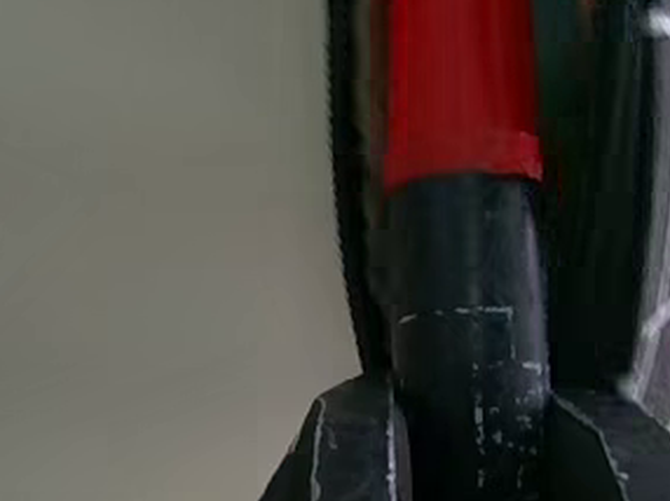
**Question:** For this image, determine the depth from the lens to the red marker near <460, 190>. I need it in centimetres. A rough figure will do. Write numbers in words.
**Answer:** Nine centimetres

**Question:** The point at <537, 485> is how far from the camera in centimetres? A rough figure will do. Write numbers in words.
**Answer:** Eight centimetres

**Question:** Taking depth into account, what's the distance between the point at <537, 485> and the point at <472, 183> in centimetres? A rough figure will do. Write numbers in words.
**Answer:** Three centimetres

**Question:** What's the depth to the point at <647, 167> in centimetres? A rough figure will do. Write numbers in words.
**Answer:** Nine centimetres

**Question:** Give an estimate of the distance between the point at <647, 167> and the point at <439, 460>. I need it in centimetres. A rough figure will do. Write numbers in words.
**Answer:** Four centimetres

